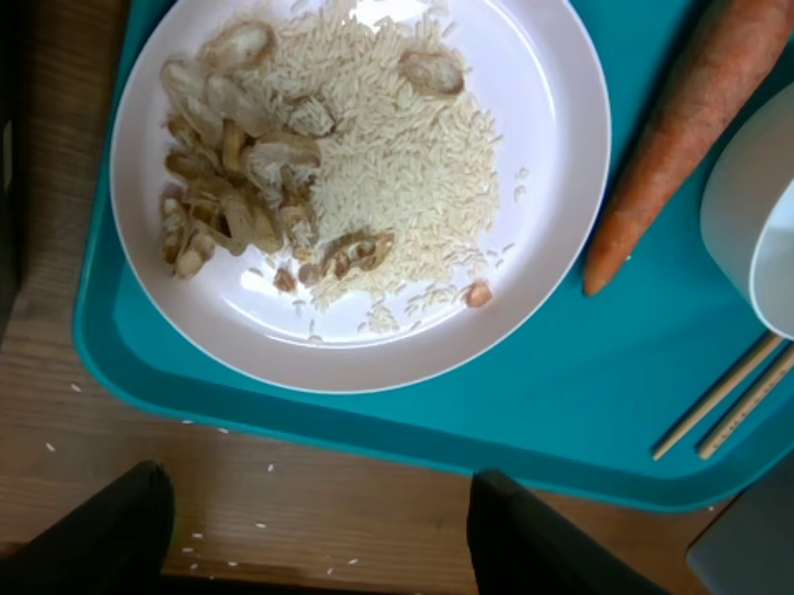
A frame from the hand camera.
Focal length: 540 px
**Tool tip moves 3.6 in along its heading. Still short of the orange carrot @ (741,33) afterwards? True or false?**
true

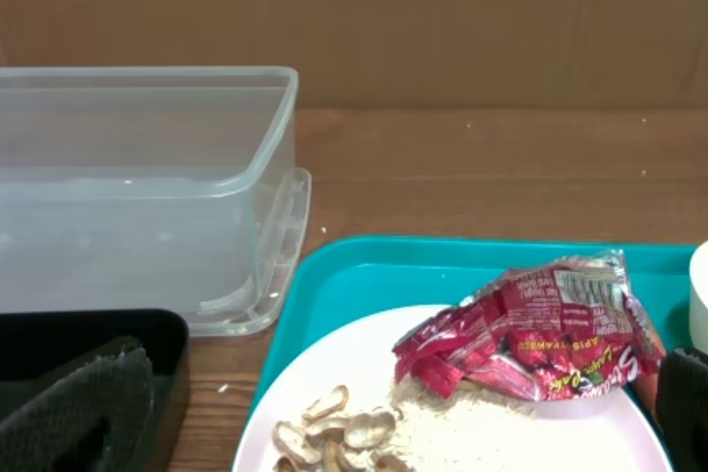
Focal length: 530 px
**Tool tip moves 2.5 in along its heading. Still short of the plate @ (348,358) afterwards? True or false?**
true

